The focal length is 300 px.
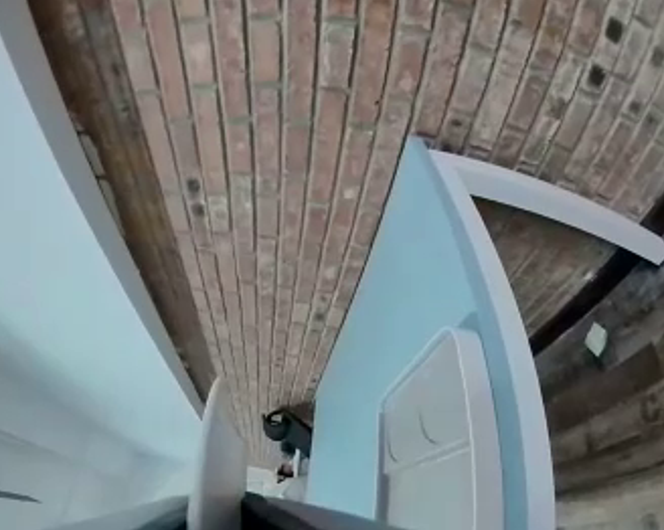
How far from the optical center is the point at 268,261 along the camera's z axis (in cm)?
87.9

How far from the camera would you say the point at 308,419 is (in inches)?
71.79

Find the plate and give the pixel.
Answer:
(211, 488)

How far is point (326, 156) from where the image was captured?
0.667 metres

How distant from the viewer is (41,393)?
1.695 metres

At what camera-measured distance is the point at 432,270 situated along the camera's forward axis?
46.7cm

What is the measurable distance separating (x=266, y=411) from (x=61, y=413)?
2.176m

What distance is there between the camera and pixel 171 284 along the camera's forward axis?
0.946m

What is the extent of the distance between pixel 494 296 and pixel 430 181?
237 millimetres

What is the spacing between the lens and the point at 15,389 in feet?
4.674

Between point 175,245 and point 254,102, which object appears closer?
point 254,102

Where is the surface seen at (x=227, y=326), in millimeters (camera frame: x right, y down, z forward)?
(-394, 230, 1117)

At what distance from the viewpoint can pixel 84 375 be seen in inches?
50.48

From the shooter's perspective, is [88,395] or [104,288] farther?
[88,395]

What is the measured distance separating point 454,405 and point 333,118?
1.770 ft

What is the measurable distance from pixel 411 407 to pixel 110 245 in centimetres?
77.9

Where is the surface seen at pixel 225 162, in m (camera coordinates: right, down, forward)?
(-0.222, -0.236, 0.664)

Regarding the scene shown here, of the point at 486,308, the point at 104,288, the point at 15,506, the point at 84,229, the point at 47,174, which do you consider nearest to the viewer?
the point at 486,308
